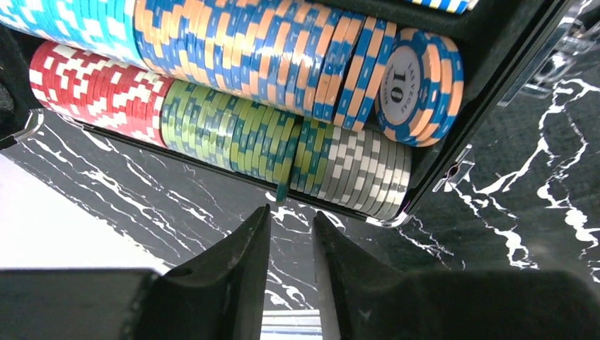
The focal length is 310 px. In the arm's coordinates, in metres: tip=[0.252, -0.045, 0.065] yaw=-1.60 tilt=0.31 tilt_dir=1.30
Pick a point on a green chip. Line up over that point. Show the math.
Green chip: pixel (284, 176)
Spot straight below the gripper: (293, 198)
Error right in the picture ≈ -0.002 m
Error up in the picture ≈ 0.026 m
Picture right, in the arm's axes = (cos(yaw), sin(yaw)) = (cos(-1.60), sin(-1.60)) = (-0.029, -1.000)
Picture up, in the arm's axes = (-sin(yaw), cos(yaw)) = (1.000, -0.029)
Move = error right · picture right + error up · picture up = -0.002 · (-0.029, -1.000) + 0.026 · (1.000, -0.029) = (0.026, 0.001) m
Target = tip + move = (0.252, -0.045) + (0.026, 0.001) = (0.278, -0.044) m
Distance to move = √(0.026² + 0.001²) = 0.026 m
Already lined up (within 0.02 m)? 0.026 ≥ 0.02, so no
